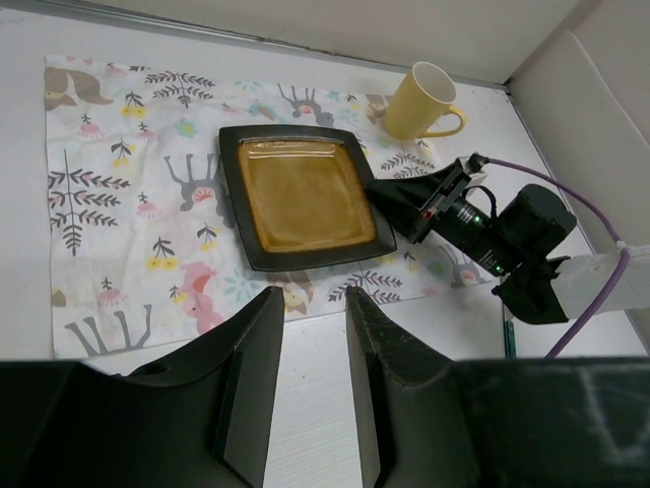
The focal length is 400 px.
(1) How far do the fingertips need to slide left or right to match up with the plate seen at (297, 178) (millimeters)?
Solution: left 33 millimeters
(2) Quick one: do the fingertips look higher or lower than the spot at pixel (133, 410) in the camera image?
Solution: higher
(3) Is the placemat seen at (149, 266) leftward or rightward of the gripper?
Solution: left
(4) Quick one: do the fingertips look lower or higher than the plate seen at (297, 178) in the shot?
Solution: lower
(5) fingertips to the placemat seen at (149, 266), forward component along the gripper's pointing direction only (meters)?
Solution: 0.154 meters
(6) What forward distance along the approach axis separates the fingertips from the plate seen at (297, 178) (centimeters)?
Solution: 31.6 centimeters
